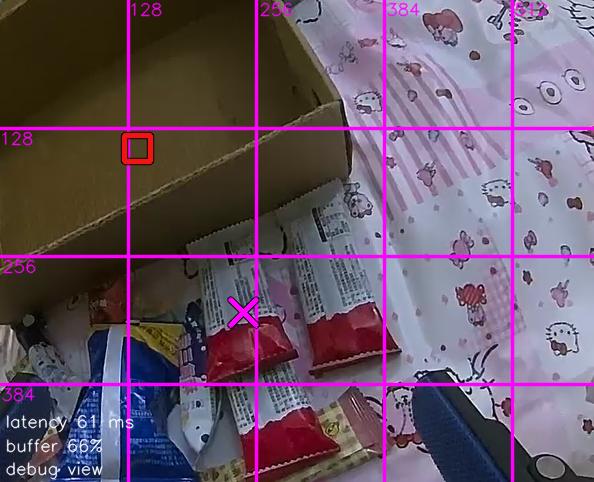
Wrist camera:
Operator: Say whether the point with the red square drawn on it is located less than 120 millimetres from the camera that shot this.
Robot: No
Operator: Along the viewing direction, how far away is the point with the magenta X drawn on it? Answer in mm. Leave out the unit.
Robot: 211
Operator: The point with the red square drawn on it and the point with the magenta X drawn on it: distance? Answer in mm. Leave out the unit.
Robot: 160
